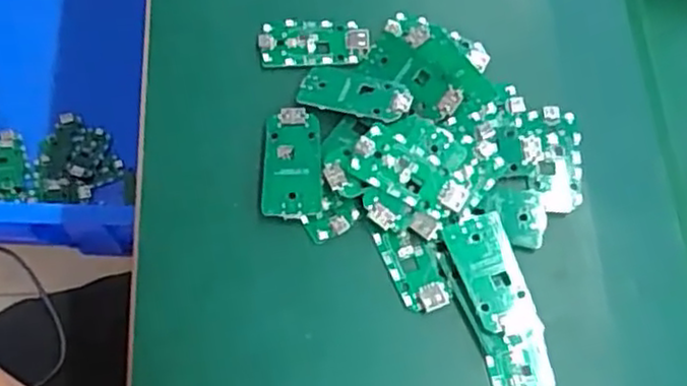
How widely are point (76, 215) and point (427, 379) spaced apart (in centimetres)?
40.3

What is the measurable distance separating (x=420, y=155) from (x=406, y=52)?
71mm

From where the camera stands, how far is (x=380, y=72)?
1.351 feet

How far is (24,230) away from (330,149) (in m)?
0.386

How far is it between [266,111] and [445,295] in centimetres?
14.3

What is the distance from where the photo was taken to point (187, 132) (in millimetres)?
410

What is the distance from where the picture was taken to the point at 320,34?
0.424 m

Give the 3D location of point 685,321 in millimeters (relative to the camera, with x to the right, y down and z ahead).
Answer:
(177, 67, 366)

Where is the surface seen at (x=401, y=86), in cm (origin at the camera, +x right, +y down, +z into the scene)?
(3.4, -6.1, 40.7)

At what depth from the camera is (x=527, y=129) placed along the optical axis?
0.405 metres

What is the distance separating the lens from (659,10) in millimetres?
473

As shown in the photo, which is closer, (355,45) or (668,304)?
(668,304)

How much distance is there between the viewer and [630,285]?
0.375 m

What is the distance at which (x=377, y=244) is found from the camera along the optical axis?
1.239 feet

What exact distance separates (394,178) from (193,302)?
0.125 meters

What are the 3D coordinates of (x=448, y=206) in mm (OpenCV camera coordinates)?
(56, 7, 377)

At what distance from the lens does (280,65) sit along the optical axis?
416mm

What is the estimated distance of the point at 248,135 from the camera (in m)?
0.397

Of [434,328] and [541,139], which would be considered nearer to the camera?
[434,328]

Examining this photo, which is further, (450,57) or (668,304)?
(450,57)
